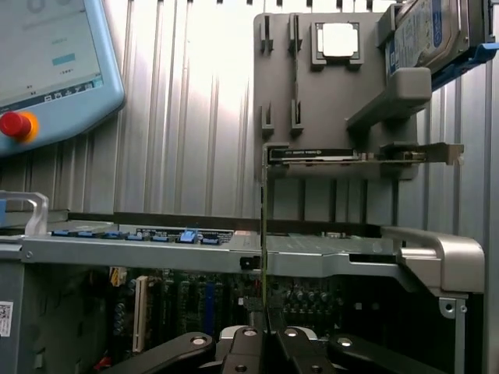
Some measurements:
Query: If x were measured leftward from the right edge, which of the square silver processor and the image centre would have the higher x, the object or the centre?
A. the object B. the centre
Result: B.
Query: Suppose the planner mirrors the frame horizontally. Which side, right or left, holds the hard drive?
A. left B. right
Result: A.
Query: Suppose I flip the picture like a mirror. Where does the hard drive land relative to the square silver processor: left or right?
A. right B. left
Result: B.
